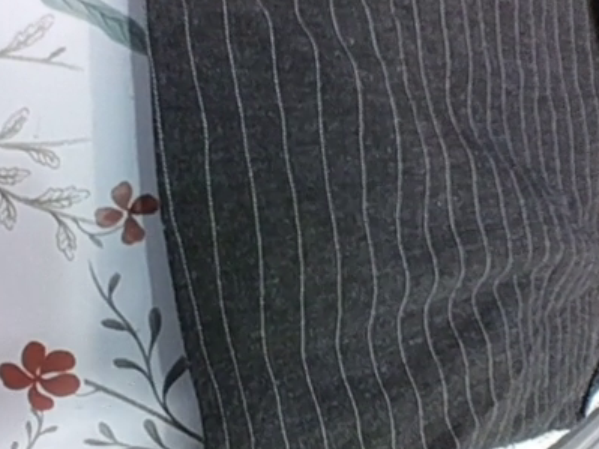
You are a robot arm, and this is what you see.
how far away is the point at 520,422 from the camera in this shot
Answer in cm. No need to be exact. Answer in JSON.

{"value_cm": 20}

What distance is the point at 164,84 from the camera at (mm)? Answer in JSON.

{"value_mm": 109}

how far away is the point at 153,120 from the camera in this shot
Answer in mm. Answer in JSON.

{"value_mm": 118}

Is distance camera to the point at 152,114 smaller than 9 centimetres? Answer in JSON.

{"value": false}

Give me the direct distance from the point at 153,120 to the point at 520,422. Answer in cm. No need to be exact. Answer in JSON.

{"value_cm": 19}

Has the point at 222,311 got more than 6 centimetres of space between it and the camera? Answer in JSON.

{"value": true}

